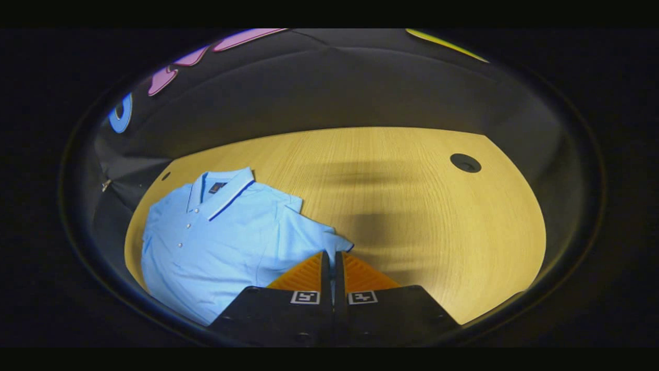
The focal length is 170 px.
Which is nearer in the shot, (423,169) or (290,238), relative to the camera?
(290,238)

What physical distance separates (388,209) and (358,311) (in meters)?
0.162

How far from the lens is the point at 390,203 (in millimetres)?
206

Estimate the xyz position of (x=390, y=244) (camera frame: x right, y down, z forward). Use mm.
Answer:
(67, 73, 163)

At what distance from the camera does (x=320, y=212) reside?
0.215 m

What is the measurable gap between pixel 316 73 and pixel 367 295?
0.341 m

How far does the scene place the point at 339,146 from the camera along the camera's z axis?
31.7 centimetres

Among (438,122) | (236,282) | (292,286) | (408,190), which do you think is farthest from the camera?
(438,122)

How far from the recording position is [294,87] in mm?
267

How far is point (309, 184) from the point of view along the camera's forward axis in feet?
0.841

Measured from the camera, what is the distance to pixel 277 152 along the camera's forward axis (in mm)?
340

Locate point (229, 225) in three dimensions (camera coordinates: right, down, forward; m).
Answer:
(-0.145, 0.065, 0.203)

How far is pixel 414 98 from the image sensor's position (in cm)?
26.6

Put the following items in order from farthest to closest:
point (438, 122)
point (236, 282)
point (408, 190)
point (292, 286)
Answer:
point (438, 122), point (408, 190), point (236, 282), point (292, 286)

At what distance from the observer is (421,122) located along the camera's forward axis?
1.051ft

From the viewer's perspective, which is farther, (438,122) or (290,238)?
(438,122)

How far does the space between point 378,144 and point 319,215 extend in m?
0.196

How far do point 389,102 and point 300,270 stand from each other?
0.353 meters

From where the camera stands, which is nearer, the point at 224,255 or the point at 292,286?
the point at 292,286

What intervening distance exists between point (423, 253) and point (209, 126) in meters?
0.567

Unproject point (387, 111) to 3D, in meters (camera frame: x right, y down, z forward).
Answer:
(0.126, -0.183, 0.313)

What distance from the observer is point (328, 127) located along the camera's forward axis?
37.9 cm

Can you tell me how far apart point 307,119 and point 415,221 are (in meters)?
0.324
